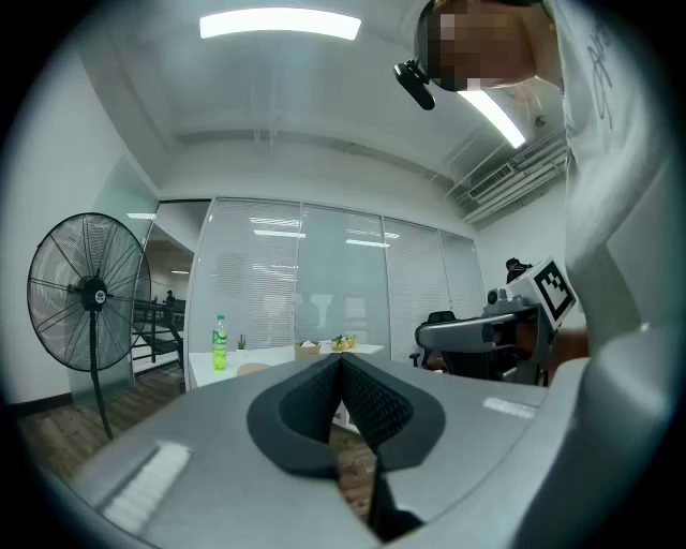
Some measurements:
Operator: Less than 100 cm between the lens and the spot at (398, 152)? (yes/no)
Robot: no
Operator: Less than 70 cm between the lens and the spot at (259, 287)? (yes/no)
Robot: no
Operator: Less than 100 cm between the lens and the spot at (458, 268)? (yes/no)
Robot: no
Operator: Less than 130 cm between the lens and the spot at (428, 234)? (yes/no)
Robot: no
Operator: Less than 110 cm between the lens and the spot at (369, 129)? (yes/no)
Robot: no
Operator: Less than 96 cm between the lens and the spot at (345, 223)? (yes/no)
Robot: no
